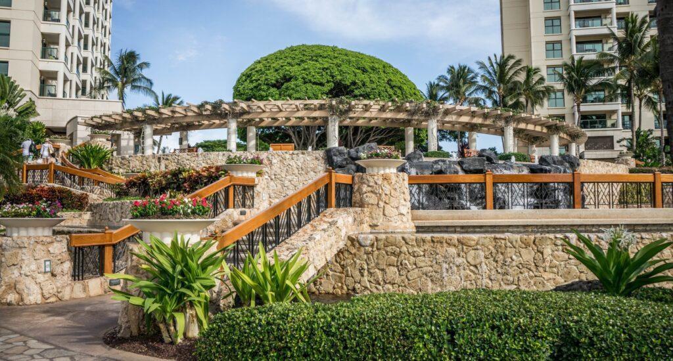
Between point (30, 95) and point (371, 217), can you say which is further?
point (30, 95)

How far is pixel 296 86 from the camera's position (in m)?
37.2

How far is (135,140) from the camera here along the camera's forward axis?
35906 millimetres

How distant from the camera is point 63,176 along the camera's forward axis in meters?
18.5

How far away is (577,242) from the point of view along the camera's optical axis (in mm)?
9109

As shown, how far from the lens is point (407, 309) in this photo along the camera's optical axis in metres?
4.82

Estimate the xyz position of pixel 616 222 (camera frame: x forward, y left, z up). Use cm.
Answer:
(1118, -669, -100)

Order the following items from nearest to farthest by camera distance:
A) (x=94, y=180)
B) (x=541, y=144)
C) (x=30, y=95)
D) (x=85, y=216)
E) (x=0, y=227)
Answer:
(x=0, y=227) < (x=85, y=216) < (x=94, y=180) < (x=30, y=95) < (x=541, y=144)

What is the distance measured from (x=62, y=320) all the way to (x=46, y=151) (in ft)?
56.0

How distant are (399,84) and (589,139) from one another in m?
21.3

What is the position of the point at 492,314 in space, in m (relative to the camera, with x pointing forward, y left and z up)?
(4.67, -1.56, -1.34)

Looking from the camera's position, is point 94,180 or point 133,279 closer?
point 133,279

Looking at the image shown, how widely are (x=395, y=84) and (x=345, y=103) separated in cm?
1502

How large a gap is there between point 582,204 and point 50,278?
41.4 feet

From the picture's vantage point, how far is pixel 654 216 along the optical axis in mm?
11609

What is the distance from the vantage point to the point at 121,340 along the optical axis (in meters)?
5.80

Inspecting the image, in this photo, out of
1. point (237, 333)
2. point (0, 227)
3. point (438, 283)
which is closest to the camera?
point (237, 333)

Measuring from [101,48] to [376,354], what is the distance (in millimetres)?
61792

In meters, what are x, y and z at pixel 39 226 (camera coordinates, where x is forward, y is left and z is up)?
(8.76, 5.56, -0.87)

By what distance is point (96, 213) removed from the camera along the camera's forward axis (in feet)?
50.7

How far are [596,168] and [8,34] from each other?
41.2 m

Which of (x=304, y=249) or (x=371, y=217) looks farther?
(x=371, y=217)

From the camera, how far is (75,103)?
36406 millimetres
